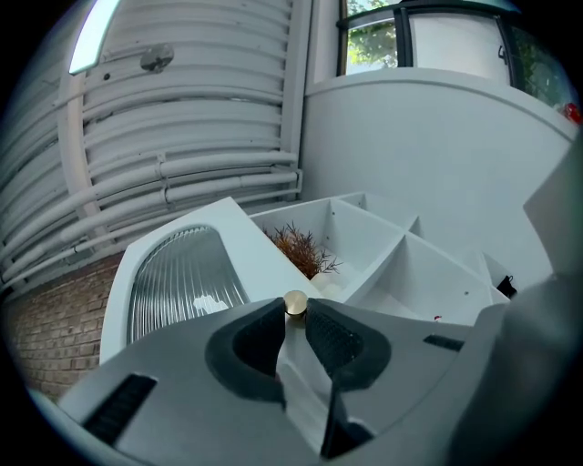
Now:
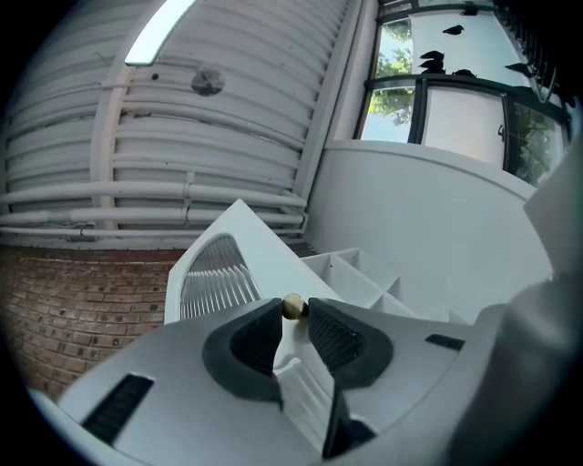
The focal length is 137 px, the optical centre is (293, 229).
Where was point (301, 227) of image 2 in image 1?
[297, 185]
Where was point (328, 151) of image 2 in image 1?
[310, 97]
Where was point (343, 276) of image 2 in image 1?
[352, 221]
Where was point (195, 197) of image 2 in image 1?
[171, 175]
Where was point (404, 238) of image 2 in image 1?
[416, 173]
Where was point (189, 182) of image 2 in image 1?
[160, 161]
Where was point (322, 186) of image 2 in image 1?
[312, 135]
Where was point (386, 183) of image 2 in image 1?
[383, 114]
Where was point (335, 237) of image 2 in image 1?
[336, 188]
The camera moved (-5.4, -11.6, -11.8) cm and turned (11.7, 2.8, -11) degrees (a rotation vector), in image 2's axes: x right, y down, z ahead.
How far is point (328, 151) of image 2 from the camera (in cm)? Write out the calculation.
Same point in image 1: (310, 97)
Lens distortion: too large to triangulate
Depth: about 131.2 cm
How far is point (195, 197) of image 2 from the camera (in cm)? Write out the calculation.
Same point in image 1: (171, 175)
Lens distortion: too large to triangulate
Depth: about 76.7 cm
